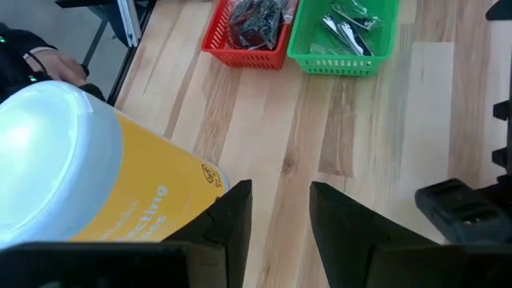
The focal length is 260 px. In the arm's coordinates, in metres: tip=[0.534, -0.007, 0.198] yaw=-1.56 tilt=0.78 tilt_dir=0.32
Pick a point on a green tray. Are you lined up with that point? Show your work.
Green tray: at (310, 33)
Going straight down, the gripper lands at: (318, 225)
Error right in the picture ≈ 0.013 m, ignoring height (the point only appears left of the landing spot because of the viewpoint)
Error up in the picture ≈ 0.251 m
Picture right, in the arm's axes = (cos(yaw), sin(yaw)) = (cos(-1.56), sin(-1.56)) = (0.011, -1.000)
Picture up, in the arm's axes = (-sin(yaw), cos(yaw)) = (1.000, 0.011)
Move = error right × picture right + error up × picture up = 0.013 × (0.011, -1.000) + 0.251 × (1.000, 0.011) = (0.251, -0.010) m
Target = tip + move = (0.534, -0.007) + (0.251, -0.010) = (0.785, -0.017) m
Length of the move = √(0.251² + (-0.010)²) = 0.251 m
Lined up (within 0.02 m)? 0.251 ≥ 0.02, so no
